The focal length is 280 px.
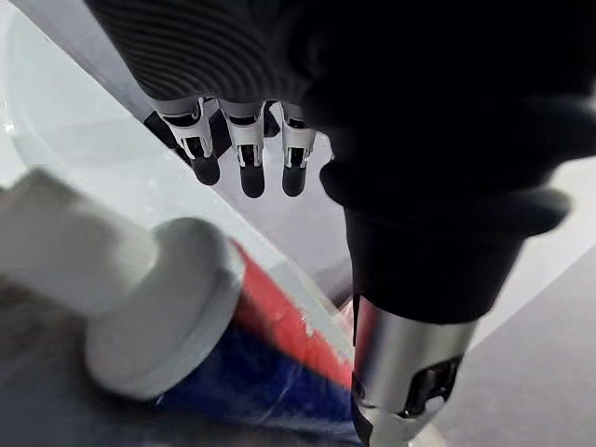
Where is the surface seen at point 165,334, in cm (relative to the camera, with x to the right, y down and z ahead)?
(-3.3, 2.4, 6.5)

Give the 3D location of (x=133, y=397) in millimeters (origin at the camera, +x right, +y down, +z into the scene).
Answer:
(-39, 37, 63)

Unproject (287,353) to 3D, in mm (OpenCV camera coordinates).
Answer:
(-6, 37, 85)

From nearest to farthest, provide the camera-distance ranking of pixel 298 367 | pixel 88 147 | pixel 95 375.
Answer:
pixel 95 375 → pixel 298 367 → pixel 88 147

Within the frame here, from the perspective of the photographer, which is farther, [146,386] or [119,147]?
[119,147]

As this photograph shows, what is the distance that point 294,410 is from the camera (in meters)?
0.091

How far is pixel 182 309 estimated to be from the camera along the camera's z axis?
6.7 centimetres

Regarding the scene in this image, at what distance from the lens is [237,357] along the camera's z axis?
72 mm

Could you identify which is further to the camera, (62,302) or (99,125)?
(99,125)

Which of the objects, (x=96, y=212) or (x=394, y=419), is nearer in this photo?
(x=96, y=212)

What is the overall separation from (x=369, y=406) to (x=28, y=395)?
0.087 meters

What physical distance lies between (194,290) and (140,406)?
0.028m

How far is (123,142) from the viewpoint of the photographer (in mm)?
300

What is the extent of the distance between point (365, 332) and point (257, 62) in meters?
0.073

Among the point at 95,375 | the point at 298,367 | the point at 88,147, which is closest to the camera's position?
the point at 95,375

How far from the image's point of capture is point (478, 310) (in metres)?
0.064

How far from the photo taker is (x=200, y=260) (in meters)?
0.071

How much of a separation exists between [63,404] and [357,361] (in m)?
0.076

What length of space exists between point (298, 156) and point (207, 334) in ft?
0.423

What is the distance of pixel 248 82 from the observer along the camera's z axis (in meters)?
0.066

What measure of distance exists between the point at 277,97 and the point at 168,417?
8.1cm

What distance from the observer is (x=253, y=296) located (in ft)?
0.250

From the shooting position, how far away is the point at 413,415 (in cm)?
9.0
